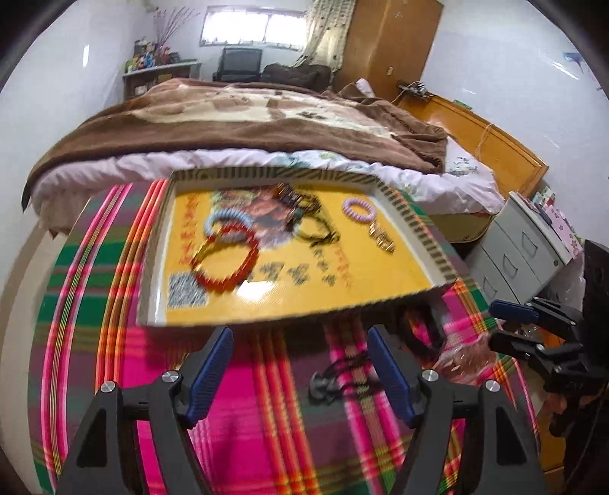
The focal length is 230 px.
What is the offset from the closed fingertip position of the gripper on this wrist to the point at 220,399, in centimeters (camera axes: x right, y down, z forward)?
(-6.0, 6.4, 1.7)

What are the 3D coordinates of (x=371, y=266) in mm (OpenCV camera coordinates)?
(81, -1, 265)

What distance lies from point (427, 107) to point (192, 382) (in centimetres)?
214.7

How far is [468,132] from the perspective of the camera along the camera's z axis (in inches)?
42.86

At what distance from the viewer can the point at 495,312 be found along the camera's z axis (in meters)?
0.17

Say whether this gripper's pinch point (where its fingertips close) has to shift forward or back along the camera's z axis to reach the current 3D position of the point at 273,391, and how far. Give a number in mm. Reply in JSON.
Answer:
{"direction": "forward", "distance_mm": 30}

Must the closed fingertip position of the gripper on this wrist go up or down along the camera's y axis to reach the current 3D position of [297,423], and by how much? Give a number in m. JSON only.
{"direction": "down", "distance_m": 0.082}

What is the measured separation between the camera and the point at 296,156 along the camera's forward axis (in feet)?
1.83

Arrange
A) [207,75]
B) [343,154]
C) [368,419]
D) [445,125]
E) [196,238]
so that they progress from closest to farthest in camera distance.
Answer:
[368,419] → [196,238] → [343,154] → [445,125] → [207,75]

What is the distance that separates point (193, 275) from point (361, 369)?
0.18 meters

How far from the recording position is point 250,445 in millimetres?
129

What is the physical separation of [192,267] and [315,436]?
0.601 feet

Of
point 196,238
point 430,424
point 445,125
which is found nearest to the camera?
point 430,424

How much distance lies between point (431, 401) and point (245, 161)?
1.778ft

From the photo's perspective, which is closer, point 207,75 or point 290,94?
point 290,94

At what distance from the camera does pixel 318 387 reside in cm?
16.2

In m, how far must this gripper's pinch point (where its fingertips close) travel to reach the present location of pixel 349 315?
0.09

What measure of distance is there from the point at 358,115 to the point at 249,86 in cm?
81.2

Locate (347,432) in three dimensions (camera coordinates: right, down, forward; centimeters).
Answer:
(3.5, 12.9, 14.7)

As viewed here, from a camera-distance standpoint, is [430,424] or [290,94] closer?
[430,424]

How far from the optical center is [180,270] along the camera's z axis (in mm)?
209

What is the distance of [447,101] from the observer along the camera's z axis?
1.19 m

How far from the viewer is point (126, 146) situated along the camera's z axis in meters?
0.41

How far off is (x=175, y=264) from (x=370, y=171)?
21.65 inches

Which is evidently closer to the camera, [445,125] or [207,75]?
[445,125]

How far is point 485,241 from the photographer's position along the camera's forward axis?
0.83 m

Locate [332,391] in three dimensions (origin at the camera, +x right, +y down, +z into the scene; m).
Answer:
(0.025, 0.099, 0.166)
